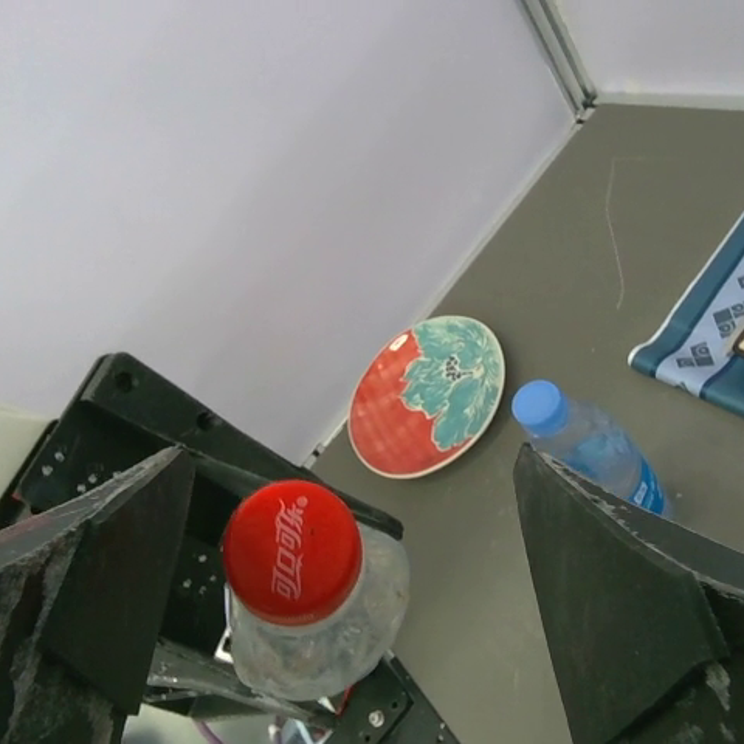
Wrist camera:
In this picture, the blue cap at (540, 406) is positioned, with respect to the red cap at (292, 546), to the right.
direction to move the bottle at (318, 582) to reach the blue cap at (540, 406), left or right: right
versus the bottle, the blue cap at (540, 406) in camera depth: farther
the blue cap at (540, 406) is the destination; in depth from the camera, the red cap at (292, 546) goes farther
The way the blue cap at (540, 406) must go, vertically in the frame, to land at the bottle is down.
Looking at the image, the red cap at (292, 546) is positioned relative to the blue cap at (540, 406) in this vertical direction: down.
